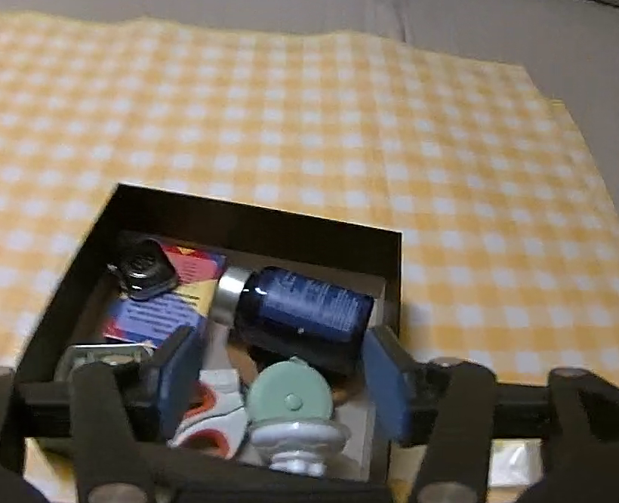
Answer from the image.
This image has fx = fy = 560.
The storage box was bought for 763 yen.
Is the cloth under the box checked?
Yes, it is

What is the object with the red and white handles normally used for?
Cutting things

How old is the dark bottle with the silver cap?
I can't tell the bottle's age from the photo.

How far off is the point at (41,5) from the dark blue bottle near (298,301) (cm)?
about 63.1 centimetres

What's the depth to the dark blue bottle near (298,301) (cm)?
about 32.7 centimetres

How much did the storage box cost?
The storage box cost 763 yen.

